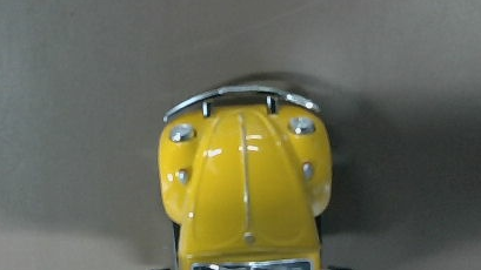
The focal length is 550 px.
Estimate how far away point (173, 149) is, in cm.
14.7
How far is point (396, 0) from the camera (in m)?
0.158
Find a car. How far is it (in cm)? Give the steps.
Location: (247, 214)
Opposite edges: (175, 237), (320, 237)
Size in pixels = 320 - 175 = 145 px
Actual size ≈ 3.6 cm
Distance = focal length × actual size / size in pixels = 550 × 3.6 / 145 = 13.7 cm
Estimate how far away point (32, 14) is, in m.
0.162
